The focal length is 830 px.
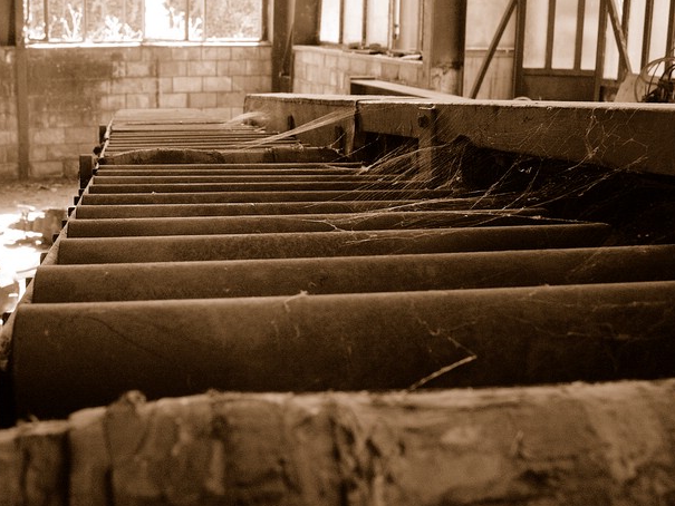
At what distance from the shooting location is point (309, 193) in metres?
2.64

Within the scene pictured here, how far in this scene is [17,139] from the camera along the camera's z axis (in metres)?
9.92

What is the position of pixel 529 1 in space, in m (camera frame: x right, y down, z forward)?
(1.72, -2.27, 7.54)

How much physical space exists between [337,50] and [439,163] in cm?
717

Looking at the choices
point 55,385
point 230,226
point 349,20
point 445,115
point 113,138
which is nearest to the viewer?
point 55,385

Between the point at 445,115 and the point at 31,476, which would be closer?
the point at 31,476

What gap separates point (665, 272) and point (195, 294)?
0.89 meters

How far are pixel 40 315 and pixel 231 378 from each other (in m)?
0.31

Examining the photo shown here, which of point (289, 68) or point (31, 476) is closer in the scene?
point (31, 476)

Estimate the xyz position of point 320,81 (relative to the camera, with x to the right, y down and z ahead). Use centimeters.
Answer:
(-20, -207, 998)

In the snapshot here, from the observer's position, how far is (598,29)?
721 centimetres

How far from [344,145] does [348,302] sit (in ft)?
8.00

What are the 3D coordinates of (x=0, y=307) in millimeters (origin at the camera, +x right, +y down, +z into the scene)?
(-2362, 383, 5680)

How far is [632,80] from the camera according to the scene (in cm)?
628

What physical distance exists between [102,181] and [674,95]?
3901 millimetres

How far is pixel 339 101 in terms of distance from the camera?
3.84 metres

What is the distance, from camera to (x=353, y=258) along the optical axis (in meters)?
1.64

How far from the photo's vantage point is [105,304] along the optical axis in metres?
1.30

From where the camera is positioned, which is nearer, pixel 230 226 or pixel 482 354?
pixel 482 354

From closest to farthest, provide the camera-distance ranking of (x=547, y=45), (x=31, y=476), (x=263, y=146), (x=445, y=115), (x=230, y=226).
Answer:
(x=31, y=476), (x=230, y=226), (x=445, y=115), (x=263, y=146), (x=547, y=45)

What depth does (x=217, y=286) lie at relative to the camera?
5.05ft

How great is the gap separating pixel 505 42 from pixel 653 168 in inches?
242

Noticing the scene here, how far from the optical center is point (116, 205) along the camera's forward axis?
243 cm
